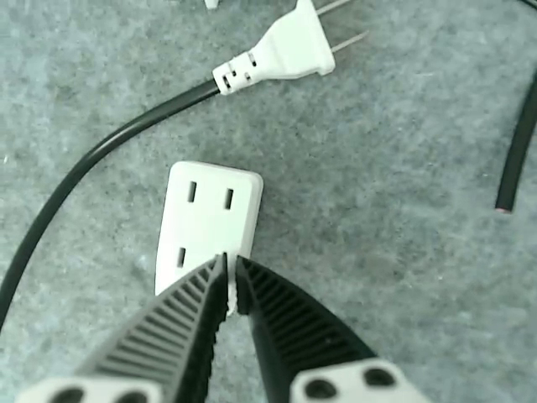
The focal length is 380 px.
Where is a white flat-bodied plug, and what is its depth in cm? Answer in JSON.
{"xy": [284, 51], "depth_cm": 12.4}
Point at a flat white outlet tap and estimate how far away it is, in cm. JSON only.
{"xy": [205, 219], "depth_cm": 12.2}
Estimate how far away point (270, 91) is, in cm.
13.7
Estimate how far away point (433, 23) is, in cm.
13.0
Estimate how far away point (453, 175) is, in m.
0.132
